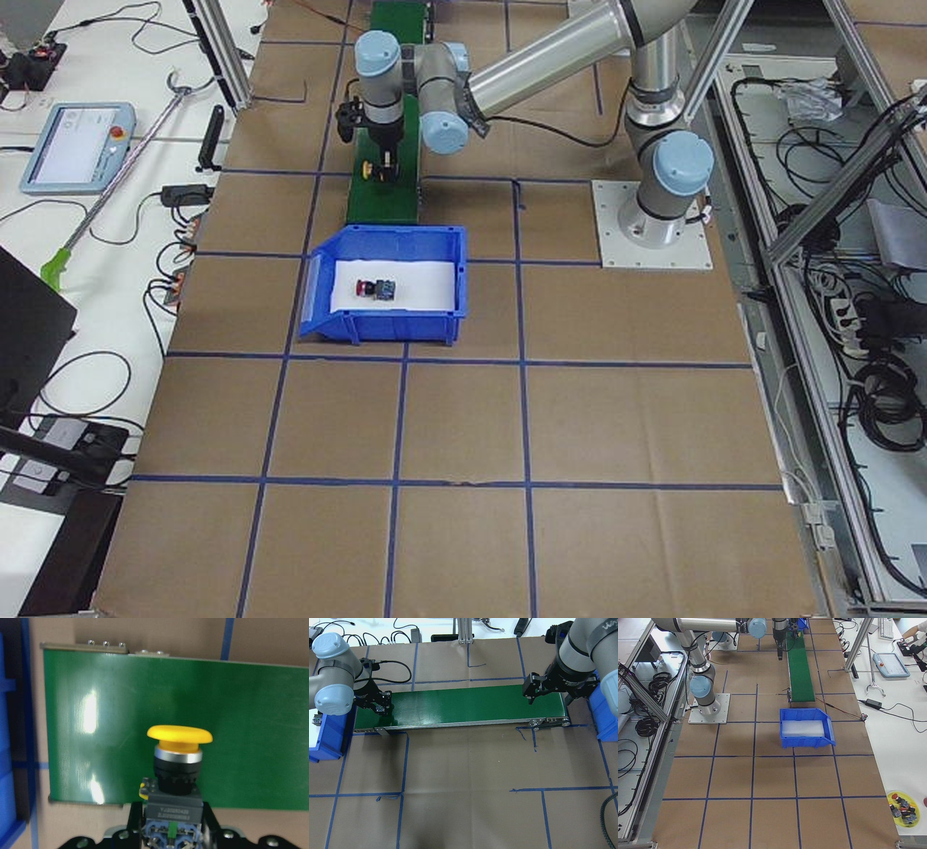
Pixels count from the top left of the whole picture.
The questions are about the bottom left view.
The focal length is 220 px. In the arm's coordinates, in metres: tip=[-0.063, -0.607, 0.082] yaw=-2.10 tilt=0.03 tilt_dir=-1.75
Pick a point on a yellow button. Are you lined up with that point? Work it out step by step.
Yellow button: at (179, 757)
Going straight down, the gripper lands at: (166, 784)
Error right in the image ~ 0.002 m
Error up in the image ~ 0.045 m
Image right, in the arm's axes = (cos(yaw), sin(yaw)) = (cos(-2.10), sin(-2.10)) = (-0.505, -0.863)
Image up, in the arm's axes = (-sin(yaw), cos(yaw)) = (0.863, -0.505)
Move = error right * image right + error up * image up = 0.002 * (-0.505, -0.863) + 0.045 * (0.863, -0.505) = (0.038, -0.024) m
New position = tip + move = (-0.063, -0.607) + (0.038, -0.024) = (-0.025, -0.631) m
Distance to move = sqrt(0.038**2 + (-0.024)**2) = 0.045 m
Lined up (within 0.02 m)? 0.045 >= 0.02, so no
